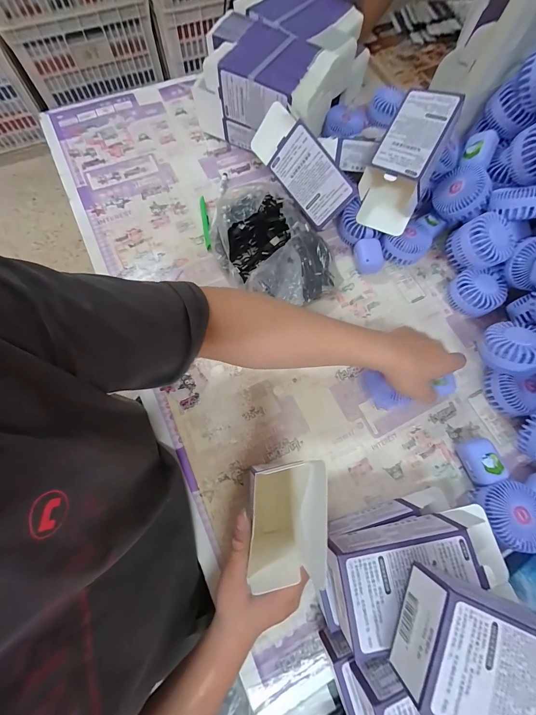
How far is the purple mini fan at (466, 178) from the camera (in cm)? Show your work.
Edge pixels: (498, 135), (441, 218)
Actual size ≈ 16.0 cm
Apparent size = sqrt((498 - 441)^2 + (218 - 135)^2) = 101 px
Focal length ≈ 290 px
Depth = focal length * actual size / apparent size = 290 * 16.0 / 101 = 45.9 cm
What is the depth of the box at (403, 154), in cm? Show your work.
Edge pixels: (434, 91), (373, 229)
Actual size ≈ 23.2 cm
Apparent size = sqrt((434 - 373)^2 + (229 - 91)^2) = 151 px
Depth = focal length * actual size / apparent size = 290 * 23.2 / 151 = 44.6 cm
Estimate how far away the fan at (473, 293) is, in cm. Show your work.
Edge pixels: (446, 292), (508, 292)
Actual size ≈ 9.5 cm
Apparent size = 508 - 446 = 62 px
Depth = focal length * actual size / apparent size = 290 * 9.5 / 62 = 44.4 cm
